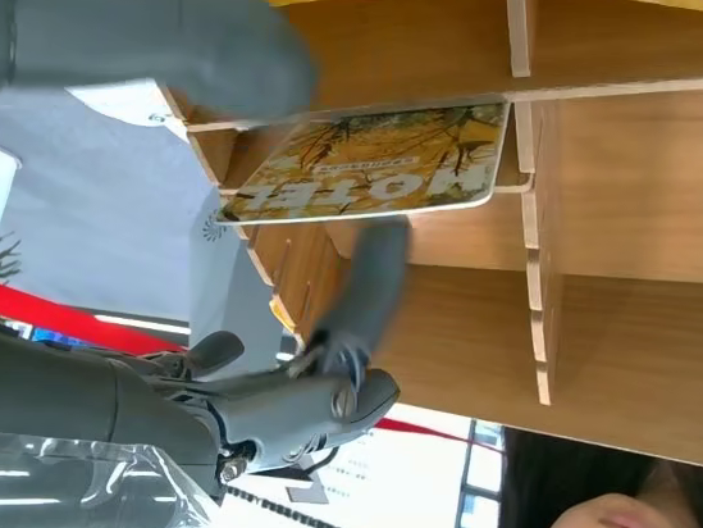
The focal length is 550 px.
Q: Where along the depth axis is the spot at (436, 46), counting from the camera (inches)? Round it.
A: About 6 inches
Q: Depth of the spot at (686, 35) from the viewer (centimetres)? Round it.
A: About 12 centimetres
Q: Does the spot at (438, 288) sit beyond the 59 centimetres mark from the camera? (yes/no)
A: No
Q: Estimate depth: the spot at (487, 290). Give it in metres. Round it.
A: About 0.24 metres
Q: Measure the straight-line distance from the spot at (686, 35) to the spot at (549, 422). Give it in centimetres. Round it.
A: About 14 centimetres
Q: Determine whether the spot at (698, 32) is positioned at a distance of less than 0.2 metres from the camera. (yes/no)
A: Yes
